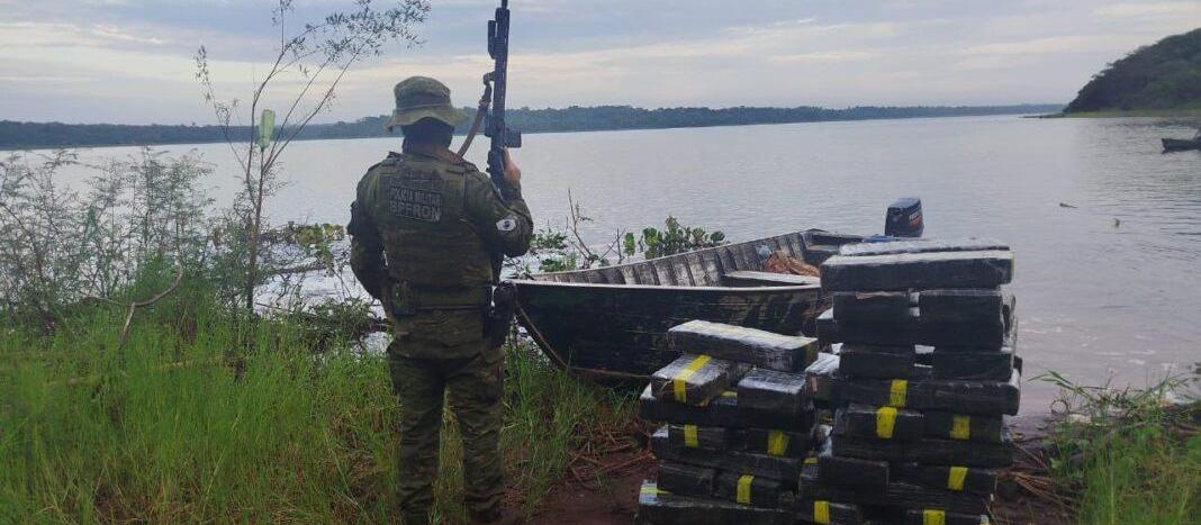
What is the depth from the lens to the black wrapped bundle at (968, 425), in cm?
396.5
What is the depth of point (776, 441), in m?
4.328
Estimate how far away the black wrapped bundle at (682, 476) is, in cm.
446.9
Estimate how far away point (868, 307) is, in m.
4.031
